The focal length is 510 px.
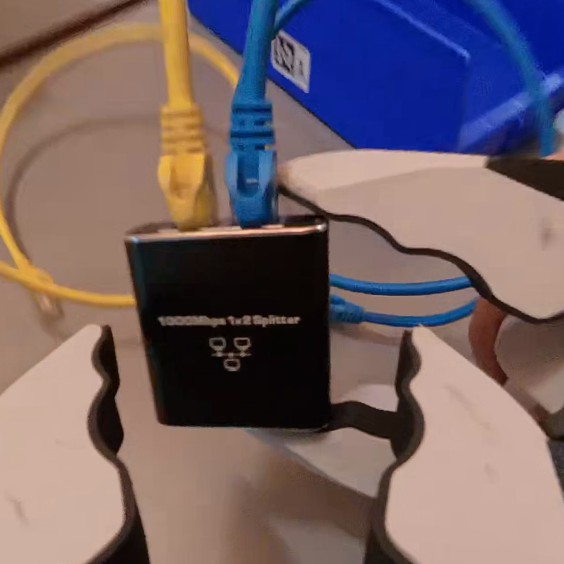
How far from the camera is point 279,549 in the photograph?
0.22 metres

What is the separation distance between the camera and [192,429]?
25.5 cm

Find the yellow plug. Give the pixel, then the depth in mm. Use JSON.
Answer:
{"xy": [183, 171], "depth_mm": 125}

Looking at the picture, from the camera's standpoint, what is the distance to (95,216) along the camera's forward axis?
33.3 cm

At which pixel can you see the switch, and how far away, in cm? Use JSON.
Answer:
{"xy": [232, 321], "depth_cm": 13.0}

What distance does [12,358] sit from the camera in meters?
0.27

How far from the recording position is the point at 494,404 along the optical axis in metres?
0.10

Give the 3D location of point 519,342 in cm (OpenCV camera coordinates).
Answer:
(7.3, 2.0, 16.0)

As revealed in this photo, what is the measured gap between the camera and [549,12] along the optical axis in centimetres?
43.8

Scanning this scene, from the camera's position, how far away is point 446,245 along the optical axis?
5.17 inches

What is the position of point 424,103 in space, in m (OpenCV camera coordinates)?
(0.080, -0.097, 0.315)

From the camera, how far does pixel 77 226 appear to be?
0.33m
